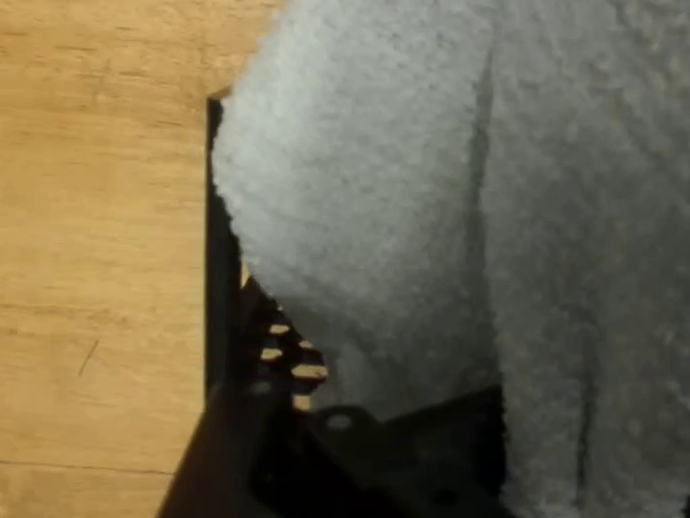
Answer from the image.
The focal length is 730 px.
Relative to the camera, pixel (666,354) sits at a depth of 104 millimetres.
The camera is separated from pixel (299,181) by 136 millimetres.
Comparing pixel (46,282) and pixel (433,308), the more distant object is pixel (46,282).
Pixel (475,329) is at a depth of 136 millimetres.
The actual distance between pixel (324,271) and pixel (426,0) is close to 53 millimetres.
